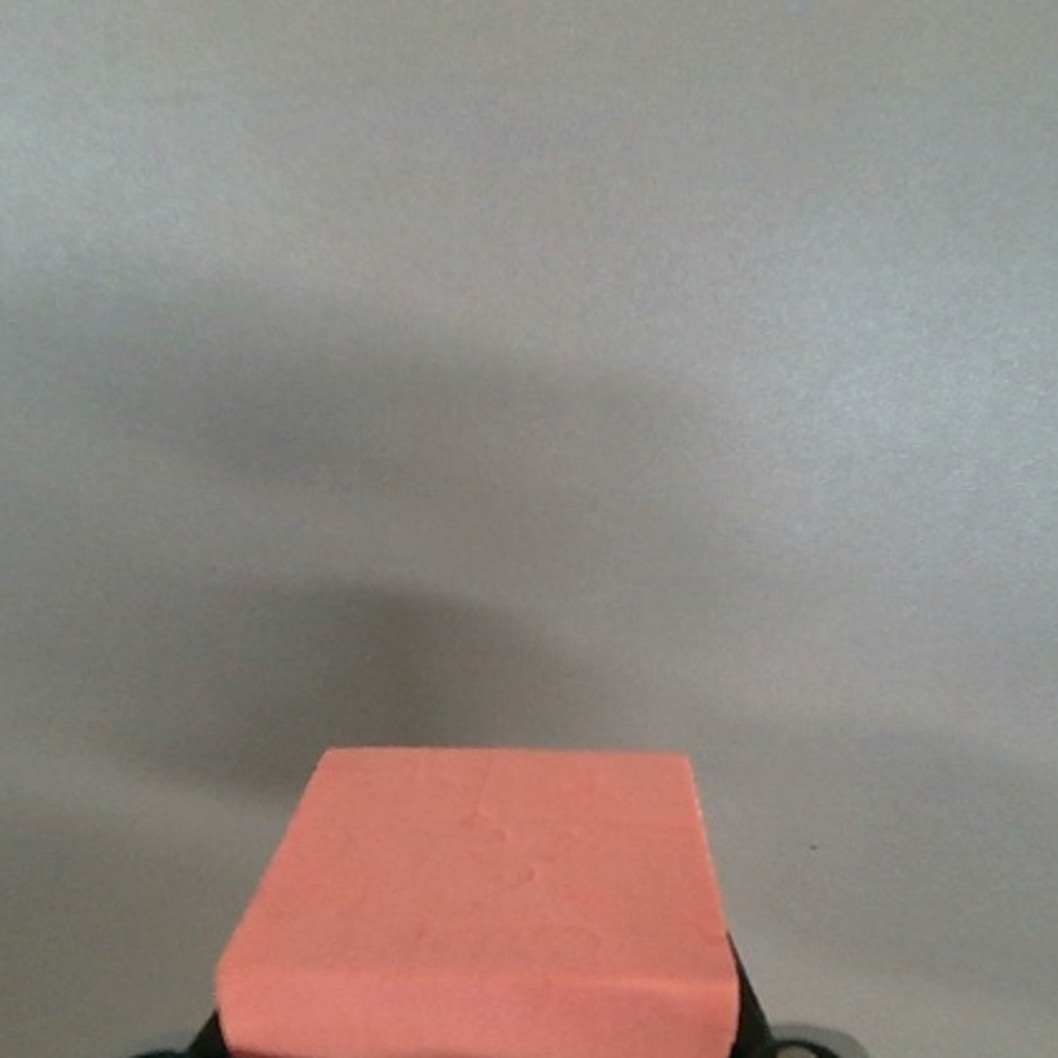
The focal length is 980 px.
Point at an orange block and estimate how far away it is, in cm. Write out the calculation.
Location: (476, 978)
Edge pixels: (219, 977), (735, 977)
Apparent size = 735 - 219 = 516 px
Actual size ≈ 6.1 cm
Distance = focal length * actual size / apparent size = 980 * 6.1 / 516 = 11.6 cm
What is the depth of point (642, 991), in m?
0.112
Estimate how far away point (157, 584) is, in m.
0.295
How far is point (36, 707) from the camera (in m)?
0.307
